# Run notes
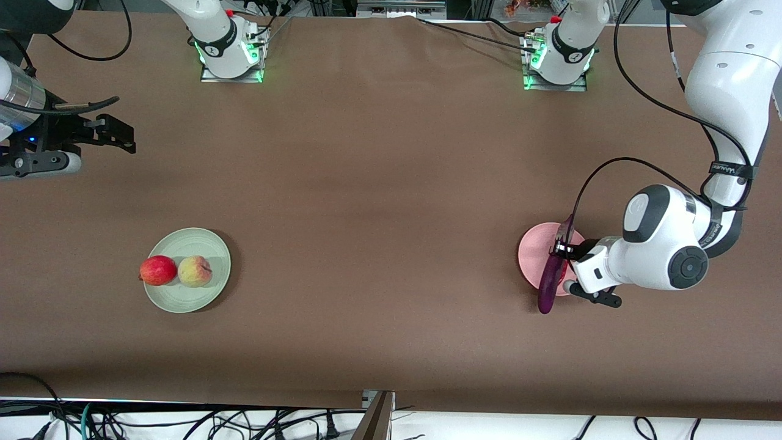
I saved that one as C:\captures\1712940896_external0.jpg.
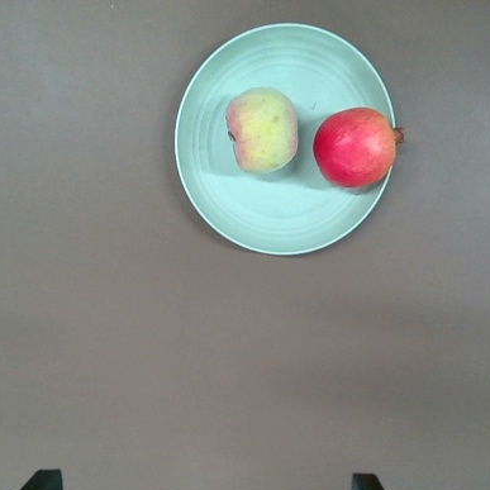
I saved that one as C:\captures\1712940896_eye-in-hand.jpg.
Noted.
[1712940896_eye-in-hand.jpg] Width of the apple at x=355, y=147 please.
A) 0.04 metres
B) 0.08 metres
B)
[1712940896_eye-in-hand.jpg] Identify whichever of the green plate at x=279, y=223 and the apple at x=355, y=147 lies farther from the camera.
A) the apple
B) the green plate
B)
